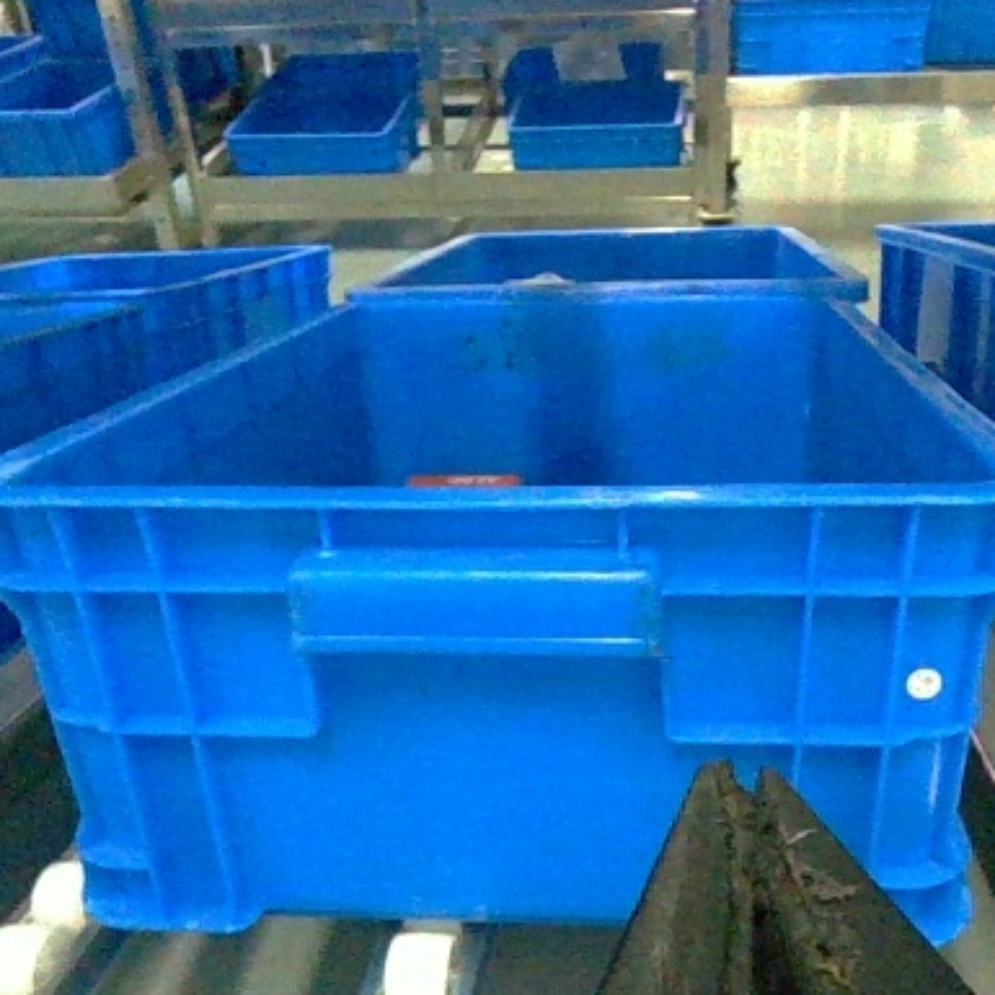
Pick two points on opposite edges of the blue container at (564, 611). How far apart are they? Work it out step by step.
Real size ≈ 29.2 cm
Edges: (9, 604), (991, 618)
Apparent size = √((991 − 9)² + (618 − 604)²) = 982 px
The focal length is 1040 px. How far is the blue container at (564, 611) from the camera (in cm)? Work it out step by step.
Distance = focal length × real size ÷ apparent size = 1040 × 29.2 ÷ 982 = 30.9 cm
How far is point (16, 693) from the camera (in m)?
0.489
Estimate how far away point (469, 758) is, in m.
0.322
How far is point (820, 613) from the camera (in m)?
0.291
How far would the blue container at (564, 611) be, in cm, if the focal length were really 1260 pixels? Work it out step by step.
Distance = focal length × real size ÷ apparent size = 1260 × 29.2 ÷ 982 = 37.5 cm
